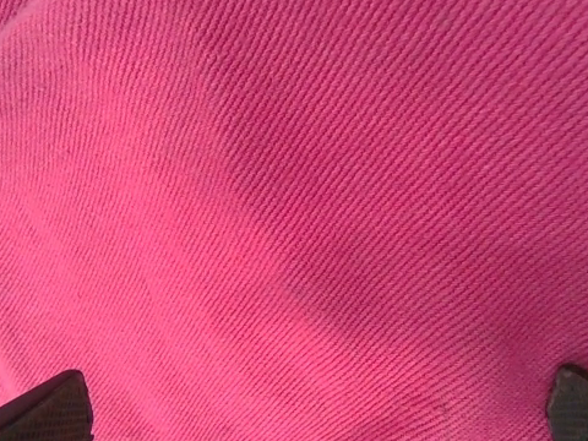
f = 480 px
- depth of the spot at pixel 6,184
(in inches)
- 5.4 inches.
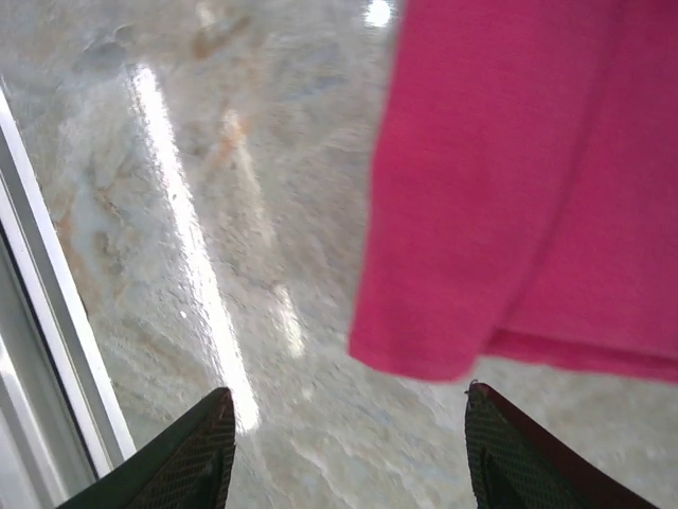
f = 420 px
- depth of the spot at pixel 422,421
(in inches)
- 8.3 inches.
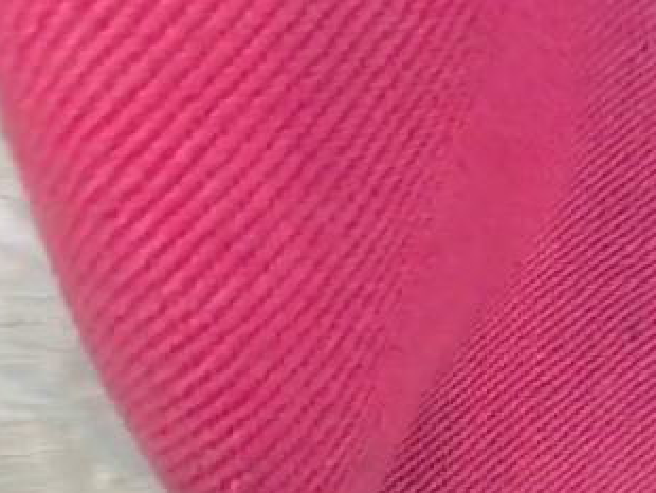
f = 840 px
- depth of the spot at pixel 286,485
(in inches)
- 3.0 inches.
